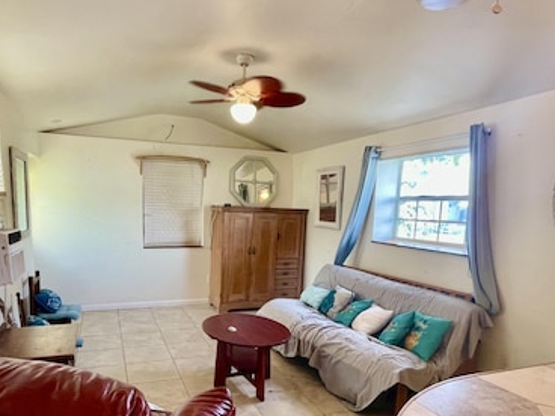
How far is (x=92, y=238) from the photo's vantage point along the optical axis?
4742 mm

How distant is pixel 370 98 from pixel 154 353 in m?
2.99

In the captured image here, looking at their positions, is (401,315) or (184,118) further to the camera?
(184,118)

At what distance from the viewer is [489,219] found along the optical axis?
3.06 metres

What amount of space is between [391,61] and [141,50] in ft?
5.50

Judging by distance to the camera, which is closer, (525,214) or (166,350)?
(525,214)

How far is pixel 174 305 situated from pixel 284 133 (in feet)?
8.86

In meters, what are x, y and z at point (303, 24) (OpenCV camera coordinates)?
(0.13, -1.03, 2.42)

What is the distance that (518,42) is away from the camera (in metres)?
2.42

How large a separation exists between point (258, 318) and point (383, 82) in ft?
6.83

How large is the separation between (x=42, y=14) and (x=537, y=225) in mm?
3195

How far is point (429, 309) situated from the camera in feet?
10.1

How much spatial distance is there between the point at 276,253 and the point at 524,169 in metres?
2.99

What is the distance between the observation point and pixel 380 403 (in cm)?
280

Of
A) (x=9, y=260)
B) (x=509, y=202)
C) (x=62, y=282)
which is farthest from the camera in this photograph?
(x=62, y=282)

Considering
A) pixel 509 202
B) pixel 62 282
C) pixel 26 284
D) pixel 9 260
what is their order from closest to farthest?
1. pixel 9 260
2. pixel 509 202
3. pixel 26 284
4. pixel 62 282

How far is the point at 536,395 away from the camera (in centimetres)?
104

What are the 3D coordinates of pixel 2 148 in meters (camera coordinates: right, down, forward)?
(-2.22, -0.46, 3.01)

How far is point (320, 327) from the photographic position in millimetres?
3253

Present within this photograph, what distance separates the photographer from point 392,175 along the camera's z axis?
417 centimetres

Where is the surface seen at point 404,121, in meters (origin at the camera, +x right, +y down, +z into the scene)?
(1.14, -0.76, 3.85)

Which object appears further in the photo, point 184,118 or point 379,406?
point 184,118

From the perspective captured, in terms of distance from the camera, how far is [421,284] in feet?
11.6
